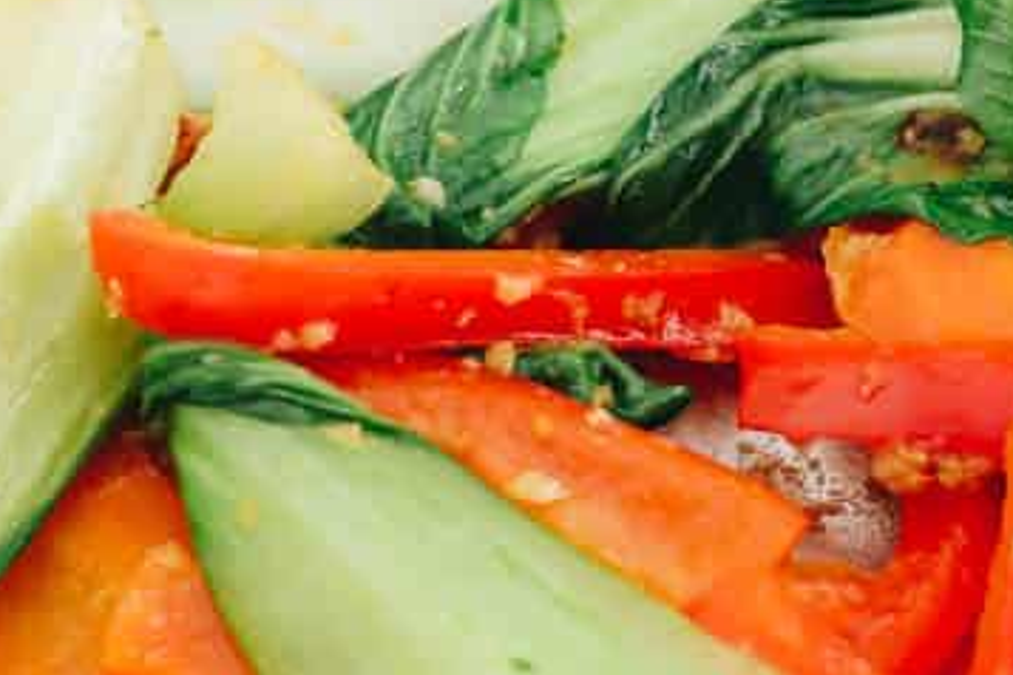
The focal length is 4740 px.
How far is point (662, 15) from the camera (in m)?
0.49
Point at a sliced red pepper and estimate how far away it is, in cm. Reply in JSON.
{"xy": [449, 290], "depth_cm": 46.1}
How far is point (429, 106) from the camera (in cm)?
48.3
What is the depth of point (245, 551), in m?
0.44
